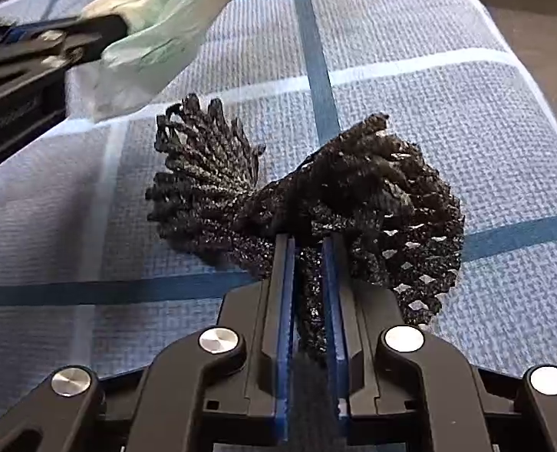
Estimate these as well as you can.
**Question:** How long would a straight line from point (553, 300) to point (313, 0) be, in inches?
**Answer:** Approximately 8.6in.

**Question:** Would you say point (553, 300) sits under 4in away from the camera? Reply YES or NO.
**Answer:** NO

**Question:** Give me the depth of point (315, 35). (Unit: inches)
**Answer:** 9.6in.

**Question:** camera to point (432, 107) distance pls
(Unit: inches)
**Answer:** Maybe 7.7in.

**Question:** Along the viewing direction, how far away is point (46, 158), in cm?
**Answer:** 22.9cm from the camera.

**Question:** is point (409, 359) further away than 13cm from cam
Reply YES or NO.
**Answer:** NO

